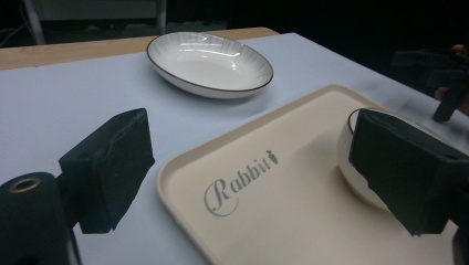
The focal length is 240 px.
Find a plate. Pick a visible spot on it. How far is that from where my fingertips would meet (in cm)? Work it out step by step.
Where the fingertips would meet: at (245, 122), depth: about 10.8 cm
Plate: at (207, 63), depth: about 38.8 cm
Ahead = object depth - fingertip depth = 38.8 - 10.8 = 28.0 cm
Right of the fingertips: about -4.9 cm
Down from the fingertips: about -10.7 cm
Straight-line distance = sqrt(ahead^2 + right^2 + down^2) = sqrt(28.0^2 + (-4.9)^2 + (-10.7)^2) = 30.4 cm
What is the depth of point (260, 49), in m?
0.513
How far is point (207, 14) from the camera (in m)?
2.313
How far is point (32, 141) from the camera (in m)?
0.201
